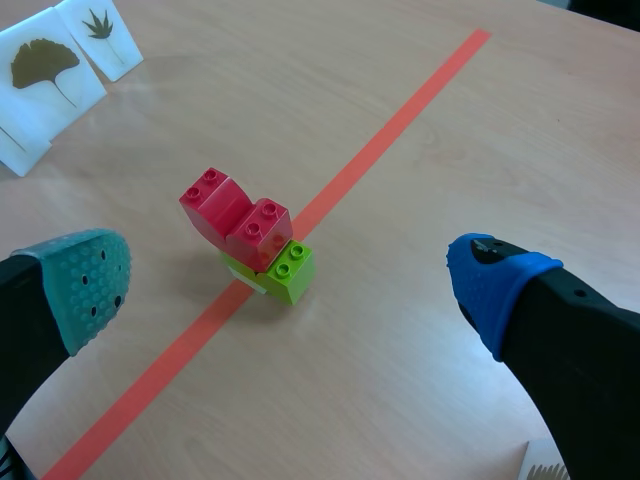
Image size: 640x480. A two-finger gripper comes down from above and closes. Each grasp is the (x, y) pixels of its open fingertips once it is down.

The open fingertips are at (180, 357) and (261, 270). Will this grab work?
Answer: No

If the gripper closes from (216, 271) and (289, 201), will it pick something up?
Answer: Yes

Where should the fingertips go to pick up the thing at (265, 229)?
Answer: [[220, 278], [276, 190]]

